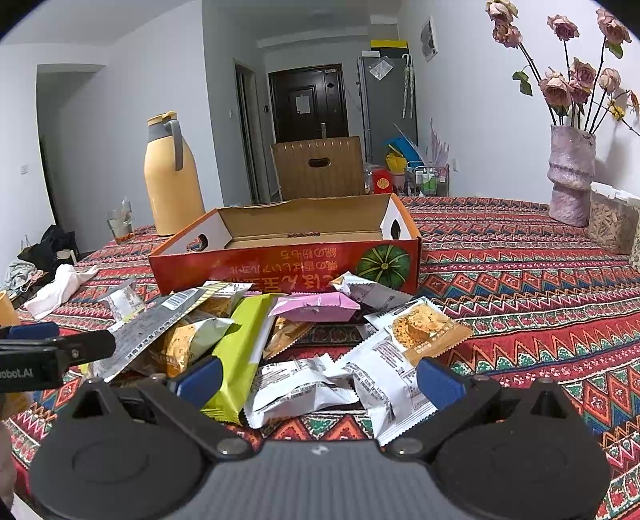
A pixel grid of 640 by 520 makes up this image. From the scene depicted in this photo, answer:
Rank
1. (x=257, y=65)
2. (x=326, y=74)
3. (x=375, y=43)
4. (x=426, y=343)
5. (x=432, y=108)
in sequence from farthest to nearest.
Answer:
(x=326, y=74), (x=257, y=65), (x=375, y=43), (x=432, y=108), (x=426, y=343)

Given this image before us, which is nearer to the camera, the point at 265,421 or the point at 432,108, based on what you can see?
the point at 265,421

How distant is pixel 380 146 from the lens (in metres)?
2.744

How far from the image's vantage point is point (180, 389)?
0.295 ft

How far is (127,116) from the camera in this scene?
226.2cm

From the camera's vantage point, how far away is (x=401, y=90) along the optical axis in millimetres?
2437

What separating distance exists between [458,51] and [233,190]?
252.9 cm

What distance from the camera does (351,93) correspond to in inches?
153.83

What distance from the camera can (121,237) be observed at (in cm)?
67.9

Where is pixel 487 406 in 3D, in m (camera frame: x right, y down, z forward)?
(0.048, 0.034, 0.072)

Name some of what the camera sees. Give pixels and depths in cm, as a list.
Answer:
- green packet (240, 348): 21.4 cm
- pink packet (316, 308): 24.4 cm
- open orange cardboard box (288, 260): 30.8 cm

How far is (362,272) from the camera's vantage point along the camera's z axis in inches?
12.14

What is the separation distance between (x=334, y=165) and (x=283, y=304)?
109.7 centimetres

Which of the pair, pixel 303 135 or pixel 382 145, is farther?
pixel 303 135

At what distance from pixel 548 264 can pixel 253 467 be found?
0.477m

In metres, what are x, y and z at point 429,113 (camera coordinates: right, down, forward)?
(0.913, -1.480, 2.070)

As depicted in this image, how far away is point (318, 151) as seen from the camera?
1.189 m

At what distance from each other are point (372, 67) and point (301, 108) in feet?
6.754
